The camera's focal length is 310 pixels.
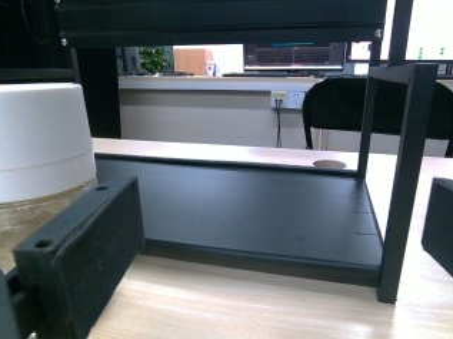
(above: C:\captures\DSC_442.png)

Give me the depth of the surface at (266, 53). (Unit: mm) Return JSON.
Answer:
{"value_mm": 1907}
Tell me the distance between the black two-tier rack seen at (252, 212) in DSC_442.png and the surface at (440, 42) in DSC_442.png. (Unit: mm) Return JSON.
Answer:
{"value_mm": 1947}
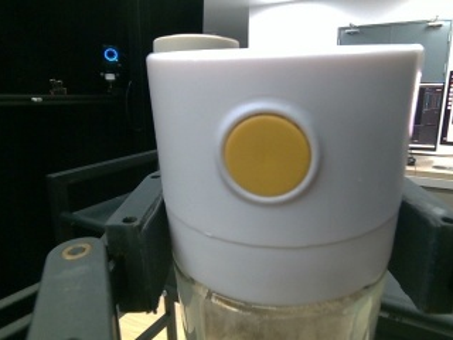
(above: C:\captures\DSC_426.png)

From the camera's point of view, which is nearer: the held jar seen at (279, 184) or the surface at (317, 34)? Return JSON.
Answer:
{"value": "held jar seen at (279, 184)"}
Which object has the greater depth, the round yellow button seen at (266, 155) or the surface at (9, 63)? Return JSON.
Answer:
{"value": "surface at (9, 63)"}
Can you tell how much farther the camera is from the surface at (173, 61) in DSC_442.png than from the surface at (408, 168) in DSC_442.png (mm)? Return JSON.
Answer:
{"value_mm": 2202}
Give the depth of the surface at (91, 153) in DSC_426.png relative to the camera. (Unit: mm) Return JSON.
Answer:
{"value_mm": 1482}
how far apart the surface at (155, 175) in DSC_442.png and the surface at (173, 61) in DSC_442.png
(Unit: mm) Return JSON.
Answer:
{"value_mm": 2155}
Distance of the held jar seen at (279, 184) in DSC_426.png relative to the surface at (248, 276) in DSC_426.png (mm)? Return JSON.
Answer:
{"value_mm": 22}
